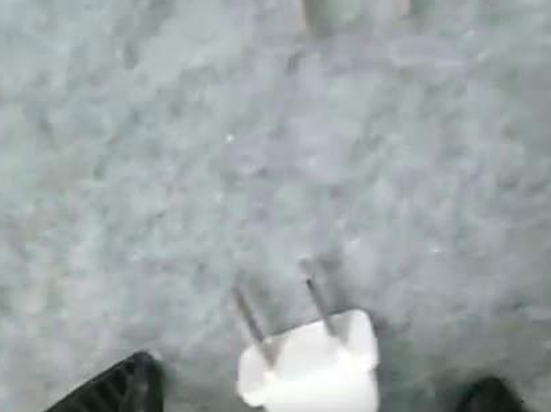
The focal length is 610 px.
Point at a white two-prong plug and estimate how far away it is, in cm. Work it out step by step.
Position in the image: (313, 384)
Edge pixels: (242, 398), (376, 382)
Size in the image = sqrt((376 - 242)^2 + (398 - 382)^2) = 135 px
Real size: about 2.6 cm
Depth = focal length * real size / size in the image = 610 * 2.6 / 135 = 11.7 cm
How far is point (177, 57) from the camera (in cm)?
10.0
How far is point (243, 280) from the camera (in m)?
0.118
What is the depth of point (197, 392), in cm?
13.0
